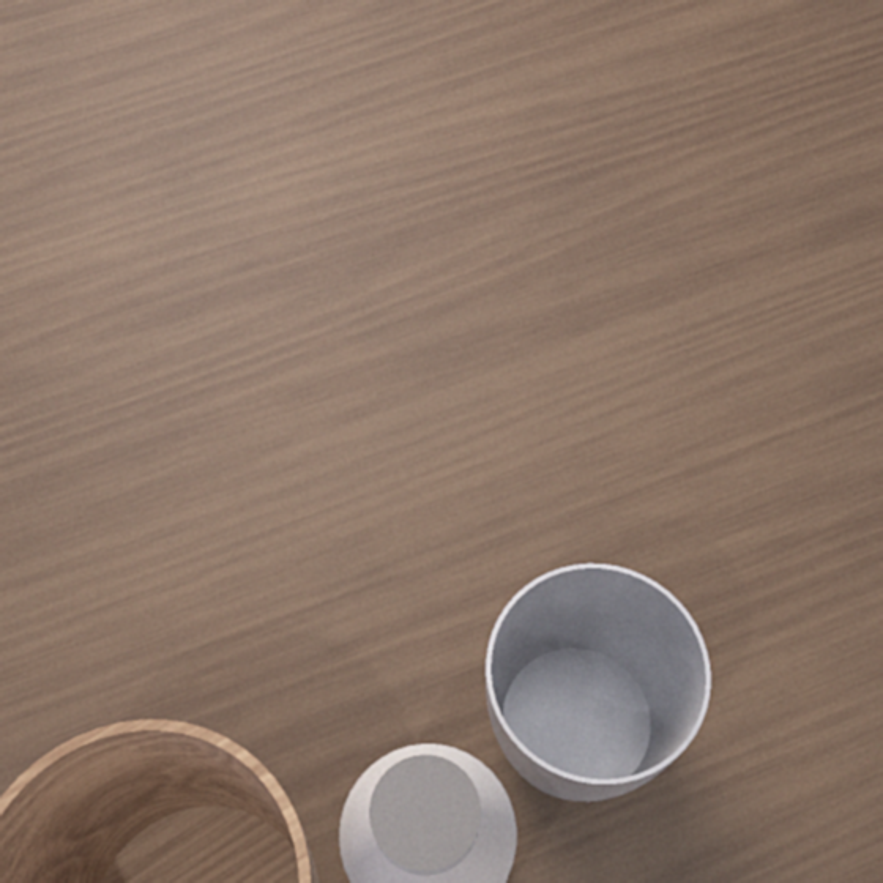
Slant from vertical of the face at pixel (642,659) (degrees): 9
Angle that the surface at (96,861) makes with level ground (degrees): 86
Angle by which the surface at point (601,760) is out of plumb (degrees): 90
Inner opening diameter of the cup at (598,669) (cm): 7.2
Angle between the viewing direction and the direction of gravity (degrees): 26
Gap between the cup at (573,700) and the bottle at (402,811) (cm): 1.5
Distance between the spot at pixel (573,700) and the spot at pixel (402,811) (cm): 16.4
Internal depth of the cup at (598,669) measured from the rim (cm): 7.6
